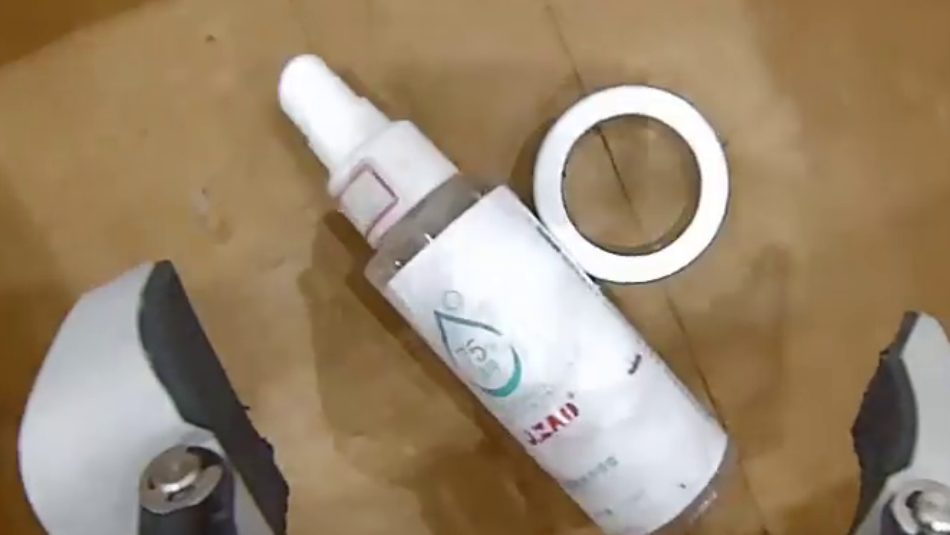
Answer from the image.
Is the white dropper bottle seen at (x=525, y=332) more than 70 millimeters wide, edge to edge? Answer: nope
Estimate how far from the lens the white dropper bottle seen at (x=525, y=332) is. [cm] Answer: about 14.9 centimeters
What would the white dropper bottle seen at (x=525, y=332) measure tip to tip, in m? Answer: about 0.141 meters
